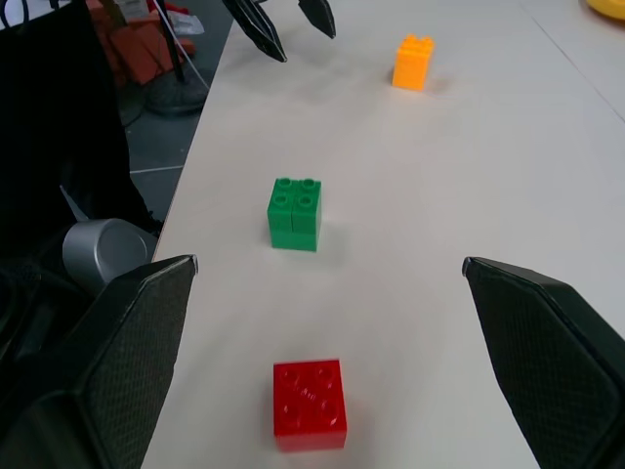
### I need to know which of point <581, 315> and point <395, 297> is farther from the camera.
point <395, 297>

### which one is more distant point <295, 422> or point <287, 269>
Point <287, 269>, by depth.

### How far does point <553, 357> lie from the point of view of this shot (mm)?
66 mm.

